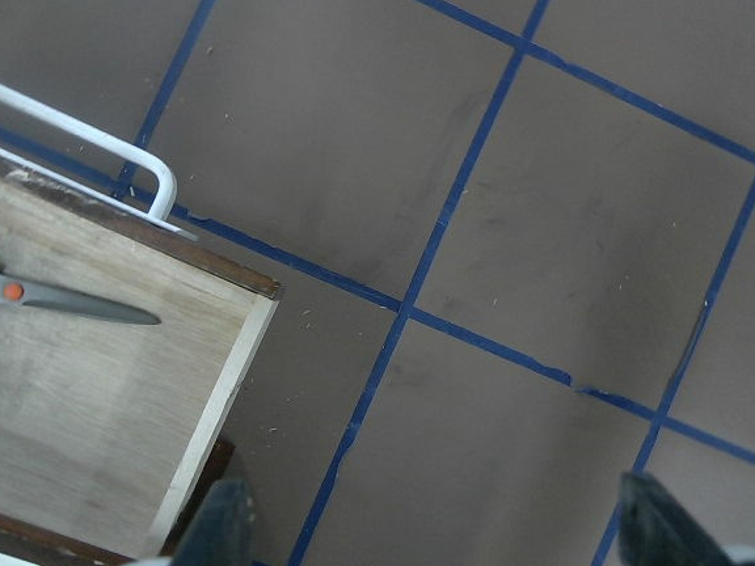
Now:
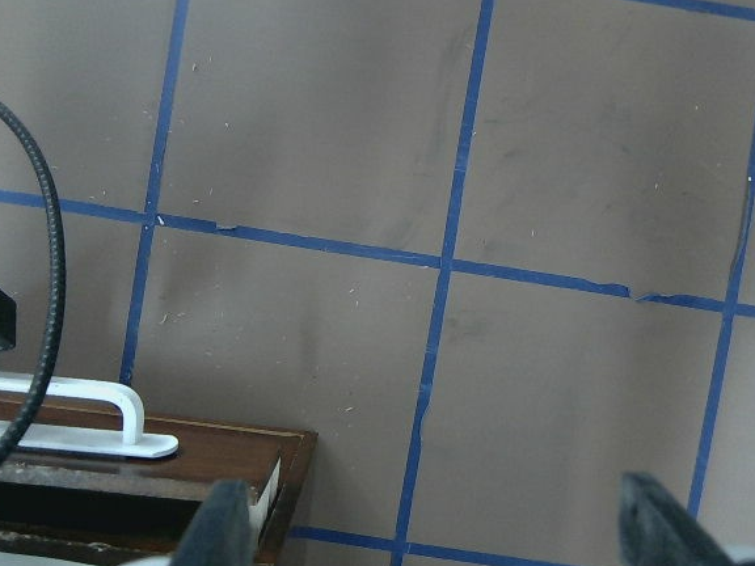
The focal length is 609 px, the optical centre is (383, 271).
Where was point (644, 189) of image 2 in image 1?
[608, 287]
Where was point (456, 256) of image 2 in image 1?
[417, 304]
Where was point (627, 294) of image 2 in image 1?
[568, 382]
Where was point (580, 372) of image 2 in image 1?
[505, 447]
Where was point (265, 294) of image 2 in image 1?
hidden
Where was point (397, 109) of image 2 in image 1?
[398, 148]
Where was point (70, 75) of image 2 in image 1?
[79, 22]
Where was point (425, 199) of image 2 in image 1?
[401, 242]
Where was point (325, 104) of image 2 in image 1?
[329, 123]
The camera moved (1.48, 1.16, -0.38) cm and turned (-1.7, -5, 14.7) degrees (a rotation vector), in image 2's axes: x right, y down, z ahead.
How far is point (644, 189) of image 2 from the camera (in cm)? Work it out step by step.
Match in image 1: (608, 287)
Lens distortion: small
Corrected for the turn = (608, 287) rotated by (1.7, 5, -14.7) degrees = (664, 203)
Shift in x = 664 − 644 = 20 px
Pixels from centre = 664 − 383 = 281 px
Depth = (focal length × move right − pixels from centre × move ahead) ÷ shift = (609 × 1.48 − 281 × (-0.38)) ÷ 20 = (901.32 − (-106.78)) ÷ 20 = 1008.1 ÷ 20 = 50.4 cm
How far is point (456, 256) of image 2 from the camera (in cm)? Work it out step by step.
Match in image 1: (417, 304)
Lens distortion: small
Corrected for the turn = (417, 304) rotated by (1.7, 5, -14.7) degrees = (475, 270)
Shift in x = 475 − 456 = 19 px
Pixels from centre = 475 − 383 = 92 px
Depth = (focal length × move right − pixels from centre × move ahead) ÷ shift = (609 × 1.48 − 92 × (-0.38)) ÷ 19 = (901.32 − (-34.96)) ÷ 19 = 936.28 ÷ 19 = 49.3 cm
